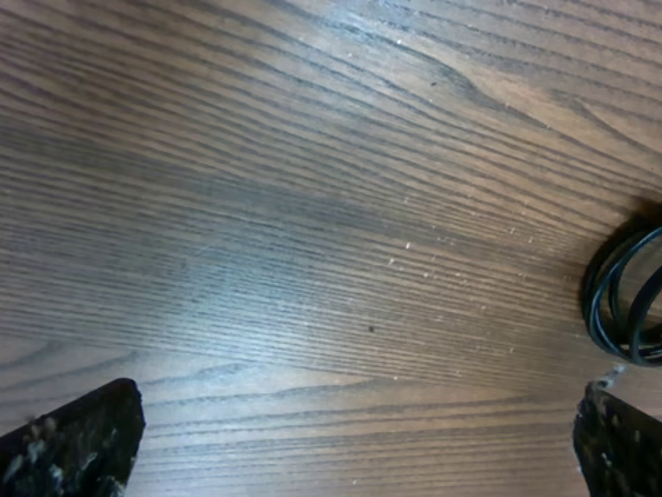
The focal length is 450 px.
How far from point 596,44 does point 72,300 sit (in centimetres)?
24.6

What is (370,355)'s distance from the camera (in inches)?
9.22

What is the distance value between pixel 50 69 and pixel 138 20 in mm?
35

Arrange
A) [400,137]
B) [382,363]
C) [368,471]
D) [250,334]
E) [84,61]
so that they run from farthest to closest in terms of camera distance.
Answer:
1. [368,471]
2. [382,363]
3. [250,334]
4. [400,137]
5. [84,61]

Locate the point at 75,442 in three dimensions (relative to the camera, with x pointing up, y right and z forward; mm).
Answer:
(-32, -42, 77)

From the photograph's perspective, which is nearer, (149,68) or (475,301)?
(149,68)

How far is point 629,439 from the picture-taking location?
7.3 centimetres

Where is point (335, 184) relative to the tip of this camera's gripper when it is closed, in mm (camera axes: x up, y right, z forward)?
(61, -4, 96)

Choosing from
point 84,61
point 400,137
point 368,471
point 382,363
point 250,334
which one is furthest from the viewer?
point 368,471

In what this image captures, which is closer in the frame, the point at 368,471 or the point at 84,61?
the point at 84,61

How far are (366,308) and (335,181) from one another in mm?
67

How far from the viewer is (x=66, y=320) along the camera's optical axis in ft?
0.66

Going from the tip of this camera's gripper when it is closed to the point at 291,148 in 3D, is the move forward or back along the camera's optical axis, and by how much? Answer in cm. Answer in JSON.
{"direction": "forward", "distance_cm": 8.6}

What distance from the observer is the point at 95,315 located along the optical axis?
201 mm

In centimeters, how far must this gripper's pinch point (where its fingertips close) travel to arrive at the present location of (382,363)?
14.7

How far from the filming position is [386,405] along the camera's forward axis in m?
0.25

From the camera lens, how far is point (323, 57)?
0.17 metres

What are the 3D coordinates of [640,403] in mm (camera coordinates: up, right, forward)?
(-107, 213, 291)

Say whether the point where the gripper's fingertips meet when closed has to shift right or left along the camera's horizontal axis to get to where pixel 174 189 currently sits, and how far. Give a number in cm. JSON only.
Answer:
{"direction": "left", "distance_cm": 6.8}

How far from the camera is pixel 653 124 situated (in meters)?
0.20

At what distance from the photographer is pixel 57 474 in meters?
0.07

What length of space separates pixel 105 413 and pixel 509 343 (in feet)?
0.71

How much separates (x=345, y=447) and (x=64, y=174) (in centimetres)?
20.1

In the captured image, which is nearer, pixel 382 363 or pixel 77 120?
pixel 77 120

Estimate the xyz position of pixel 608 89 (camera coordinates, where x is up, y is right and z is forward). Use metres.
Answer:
(0.071, 0.124, 0.189)

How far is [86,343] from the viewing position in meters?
0.21
